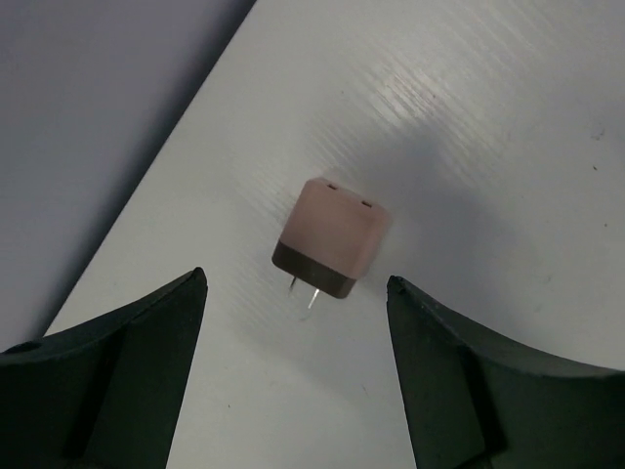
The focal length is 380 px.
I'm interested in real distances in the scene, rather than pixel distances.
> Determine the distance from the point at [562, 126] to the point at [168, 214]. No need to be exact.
203 millimeters
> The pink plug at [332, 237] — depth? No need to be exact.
172 millimeters
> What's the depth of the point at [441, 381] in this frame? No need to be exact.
88 millimeters
